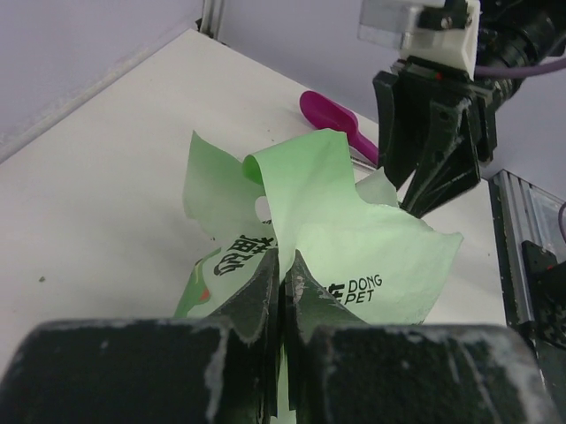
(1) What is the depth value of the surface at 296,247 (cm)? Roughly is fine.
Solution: 15 cm.
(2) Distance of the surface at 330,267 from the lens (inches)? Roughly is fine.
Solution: 7 in.
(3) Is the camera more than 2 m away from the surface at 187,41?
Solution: No.
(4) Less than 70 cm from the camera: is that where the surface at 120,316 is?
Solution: Yes.
